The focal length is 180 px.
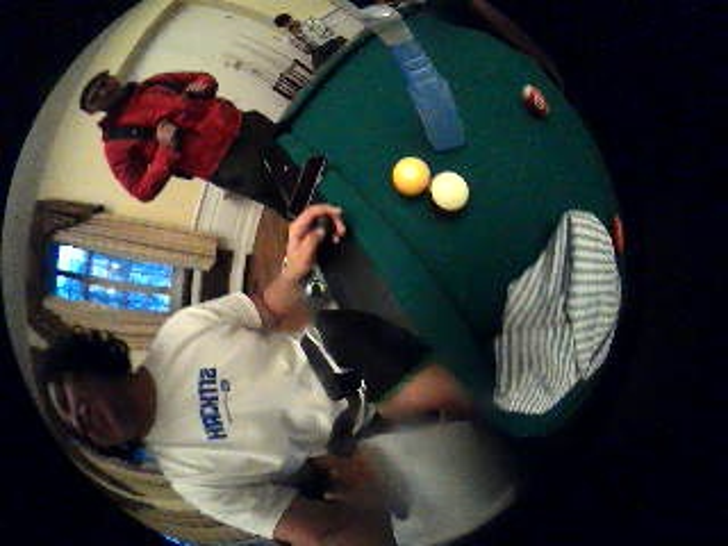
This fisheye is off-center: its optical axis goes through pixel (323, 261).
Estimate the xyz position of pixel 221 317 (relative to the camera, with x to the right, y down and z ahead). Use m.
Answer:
(-0.254, 0.142, 0.393)

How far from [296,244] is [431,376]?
0.253 meters

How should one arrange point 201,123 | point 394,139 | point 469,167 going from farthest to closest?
point 201,123 > point 394,139 > point 469,167

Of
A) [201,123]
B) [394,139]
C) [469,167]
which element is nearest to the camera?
[469,167]

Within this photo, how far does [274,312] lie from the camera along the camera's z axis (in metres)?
0.492

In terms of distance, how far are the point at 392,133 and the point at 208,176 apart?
0.770m

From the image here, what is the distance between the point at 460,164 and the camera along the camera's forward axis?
194 mm

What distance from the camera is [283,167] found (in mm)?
525

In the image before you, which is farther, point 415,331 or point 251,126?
point 251,126

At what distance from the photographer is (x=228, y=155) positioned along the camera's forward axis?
24.48 inches

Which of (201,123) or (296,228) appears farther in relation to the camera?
(201,123)

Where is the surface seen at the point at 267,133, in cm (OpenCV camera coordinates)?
(-25.4, -58.5, 67.1)

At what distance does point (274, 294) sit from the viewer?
0.463 meters

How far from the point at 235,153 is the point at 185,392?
0.822 meters

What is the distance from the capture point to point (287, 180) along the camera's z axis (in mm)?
477

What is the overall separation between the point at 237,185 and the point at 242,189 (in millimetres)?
33

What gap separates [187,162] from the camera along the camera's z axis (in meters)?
0.564

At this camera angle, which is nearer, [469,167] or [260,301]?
[469,167]

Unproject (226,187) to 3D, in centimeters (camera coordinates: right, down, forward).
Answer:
(-46.0, -35.0, 73.7)

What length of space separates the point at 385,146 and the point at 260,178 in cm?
61.6

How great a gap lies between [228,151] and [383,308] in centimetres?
80.9

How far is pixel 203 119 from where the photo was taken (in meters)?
0.472

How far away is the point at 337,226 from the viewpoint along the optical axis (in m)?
0.281
